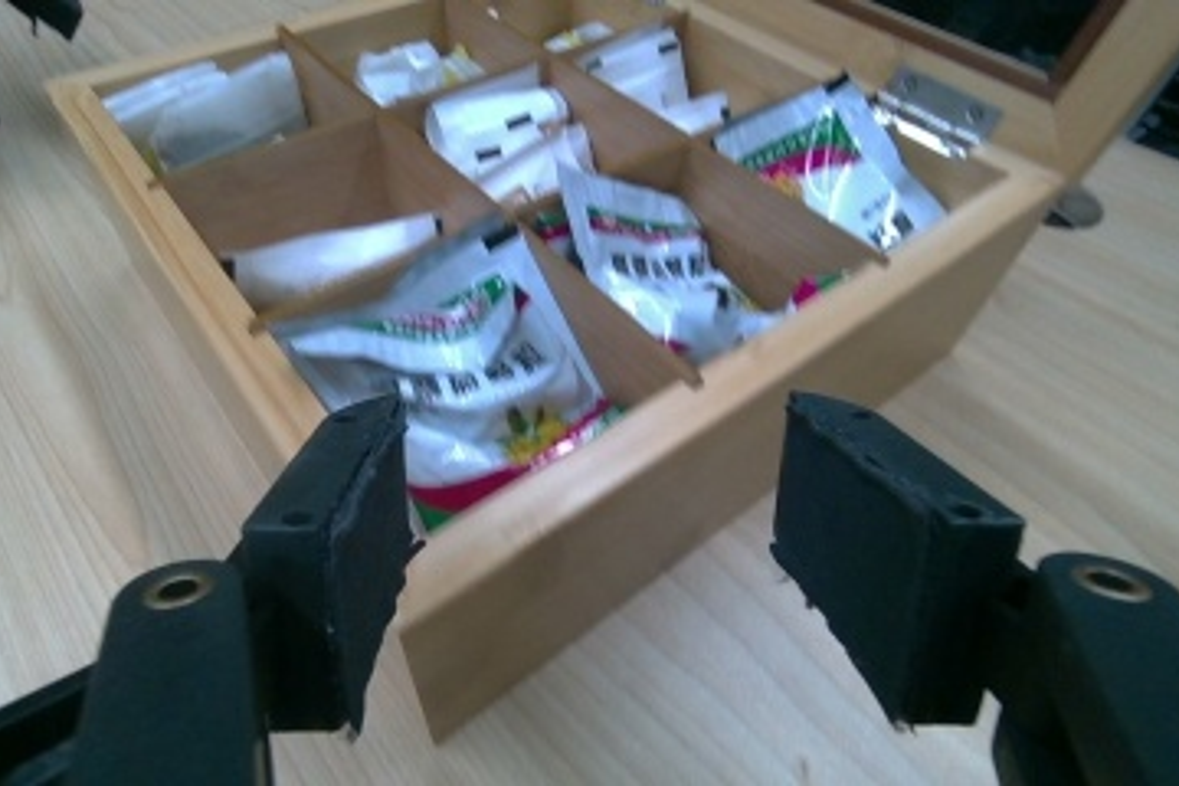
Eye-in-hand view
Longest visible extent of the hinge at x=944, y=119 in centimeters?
approximately 3.7 cm
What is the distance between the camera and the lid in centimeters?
approximately 20.8 cm
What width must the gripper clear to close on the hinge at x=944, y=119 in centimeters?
approximately 2.0 cm
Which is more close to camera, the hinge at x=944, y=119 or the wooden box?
the wooden box
